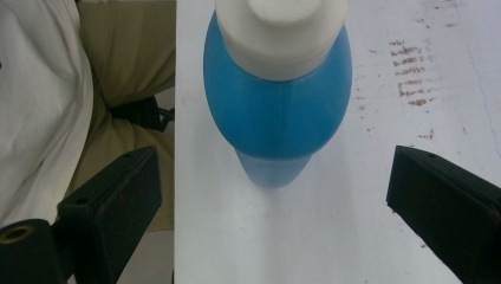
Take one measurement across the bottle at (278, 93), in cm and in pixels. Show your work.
Real size ≈ 4.7 cm
Edges: (206, 93), (349, 93)
Size in the image = 349 − 206 = 143 px
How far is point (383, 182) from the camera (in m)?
0.233
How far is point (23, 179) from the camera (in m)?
0.321
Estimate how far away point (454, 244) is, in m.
0.070
